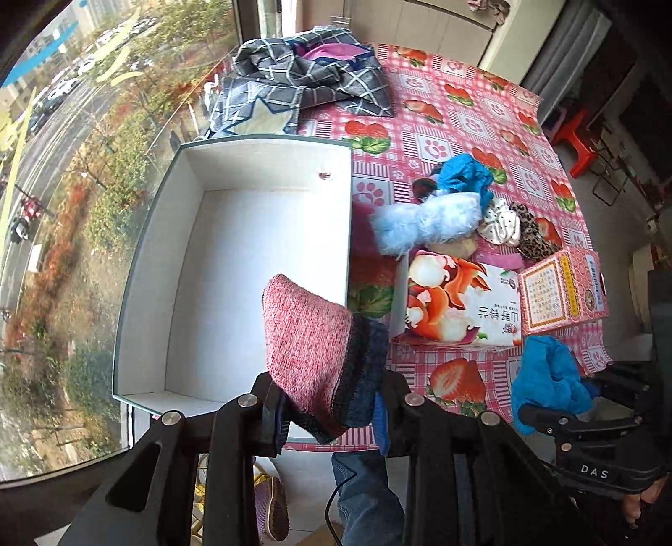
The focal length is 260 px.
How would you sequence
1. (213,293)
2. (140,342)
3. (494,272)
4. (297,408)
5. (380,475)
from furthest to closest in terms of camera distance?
(380,475) > (213,293) > (494,272) > (140,342) > (297,408)

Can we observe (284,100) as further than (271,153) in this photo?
Yes

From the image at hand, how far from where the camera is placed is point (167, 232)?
9.63 inches

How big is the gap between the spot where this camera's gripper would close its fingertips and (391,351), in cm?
17.4

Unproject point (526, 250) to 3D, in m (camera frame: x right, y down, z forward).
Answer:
(0.288, -0.053, 0.295)

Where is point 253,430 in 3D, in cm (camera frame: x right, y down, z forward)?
(-2.4, 4.5, 6.8)

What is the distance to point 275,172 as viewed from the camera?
28.4 cm

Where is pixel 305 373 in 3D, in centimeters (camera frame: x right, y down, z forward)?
(-0.8, 2.9, 8.4)

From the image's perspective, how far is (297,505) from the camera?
608 mm

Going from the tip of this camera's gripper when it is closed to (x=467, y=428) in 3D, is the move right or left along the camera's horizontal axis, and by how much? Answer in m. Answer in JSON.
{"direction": "right", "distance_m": 0.044}

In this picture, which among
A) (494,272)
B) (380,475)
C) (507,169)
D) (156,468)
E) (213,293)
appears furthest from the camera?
(380,475)

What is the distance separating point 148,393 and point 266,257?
8.35 inches

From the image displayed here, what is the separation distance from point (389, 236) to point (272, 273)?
138mm

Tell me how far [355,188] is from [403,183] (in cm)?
7.6

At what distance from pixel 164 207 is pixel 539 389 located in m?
0.378

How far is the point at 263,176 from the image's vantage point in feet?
0.956

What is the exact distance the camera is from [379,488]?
0.375 meters

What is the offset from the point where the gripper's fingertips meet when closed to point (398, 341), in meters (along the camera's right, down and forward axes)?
(0.075, 0.025, 0.139)

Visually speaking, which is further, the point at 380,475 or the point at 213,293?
the point at 380,475

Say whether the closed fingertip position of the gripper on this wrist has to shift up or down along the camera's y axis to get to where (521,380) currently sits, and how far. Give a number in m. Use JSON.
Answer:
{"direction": "down", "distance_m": 0.036}

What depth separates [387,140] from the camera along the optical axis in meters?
0.371

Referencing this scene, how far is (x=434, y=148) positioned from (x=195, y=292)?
433 mm

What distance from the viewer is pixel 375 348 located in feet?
0.292

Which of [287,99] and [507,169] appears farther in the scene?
[507,169]

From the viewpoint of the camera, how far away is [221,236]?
305 mm

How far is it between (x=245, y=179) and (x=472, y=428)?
0.335 metres

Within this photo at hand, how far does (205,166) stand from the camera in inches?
10.77
